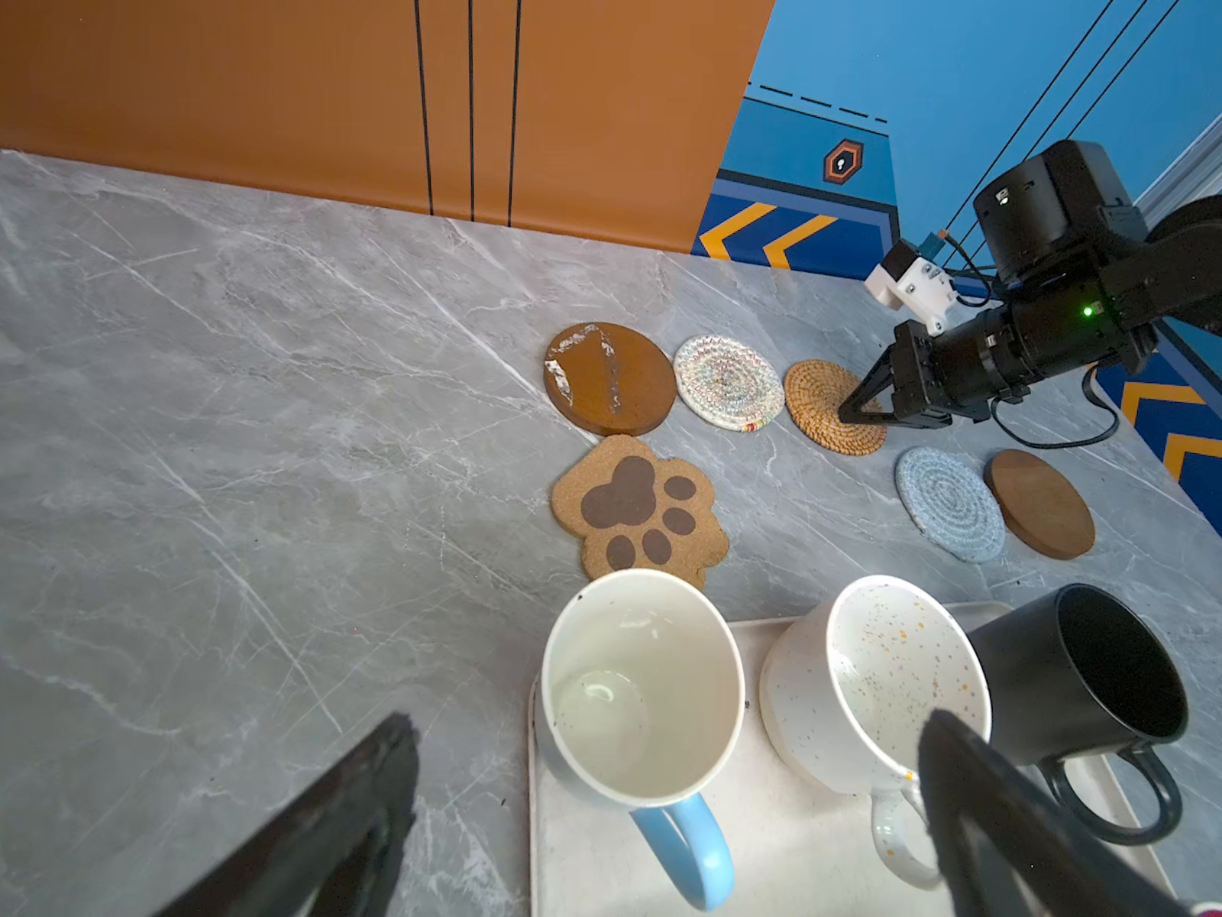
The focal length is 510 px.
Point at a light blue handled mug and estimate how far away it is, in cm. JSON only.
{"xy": [641, 682], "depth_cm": 29.1}
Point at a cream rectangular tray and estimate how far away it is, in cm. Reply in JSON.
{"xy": [790, 834], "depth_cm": 28.4}
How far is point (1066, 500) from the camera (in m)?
0.51
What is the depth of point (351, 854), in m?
0.08
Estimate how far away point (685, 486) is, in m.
0.39
